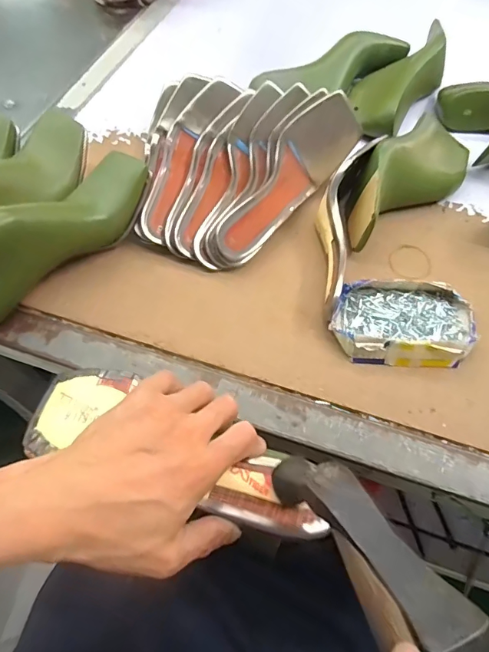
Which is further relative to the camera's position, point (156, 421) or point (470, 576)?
point (470, 576)

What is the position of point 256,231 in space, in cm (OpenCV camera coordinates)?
(1.2, -10.0, 46.3)

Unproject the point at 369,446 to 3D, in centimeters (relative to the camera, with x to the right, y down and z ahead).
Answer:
(10.4, 9.9, 37.9)

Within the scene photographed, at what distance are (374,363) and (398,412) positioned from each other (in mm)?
48

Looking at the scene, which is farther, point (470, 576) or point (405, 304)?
point (470, 576)

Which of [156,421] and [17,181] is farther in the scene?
[17,181]

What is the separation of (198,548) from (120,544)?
49mm

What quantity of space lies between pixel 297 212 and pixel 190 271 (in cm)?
14.4

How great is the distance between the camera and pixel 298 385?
413mm

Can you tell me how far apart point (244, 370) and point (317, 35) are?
0.638 meters

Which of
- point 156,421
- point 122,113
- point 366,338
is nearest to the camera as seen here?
point 156,421

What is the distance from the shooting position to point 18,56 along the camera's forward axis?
1.048 m

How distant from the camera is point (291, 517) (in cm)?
30.2

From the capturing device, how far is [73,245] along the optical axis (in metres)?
0.433

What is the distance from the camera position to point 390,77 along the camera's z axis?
0.565 m

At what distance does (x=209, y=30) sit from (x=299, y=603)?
82.7 cm

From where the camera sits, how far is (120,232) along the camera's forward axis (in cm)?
46.3

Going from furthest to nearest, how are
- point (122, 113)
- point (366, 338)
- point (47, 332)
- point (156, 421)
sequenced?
point (122, 113) > point (47, 332) > point (366, 338) > point (156, 421)

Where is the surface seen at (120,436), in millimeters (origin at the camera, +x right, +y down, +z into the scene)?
(-71, 63, 264)

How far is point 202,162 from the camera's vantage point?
513mm

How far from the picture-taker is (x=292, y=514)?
30.2cm

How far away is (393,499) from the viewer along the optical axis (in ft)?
2.328

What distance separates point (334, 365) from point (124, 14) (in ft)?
2.520
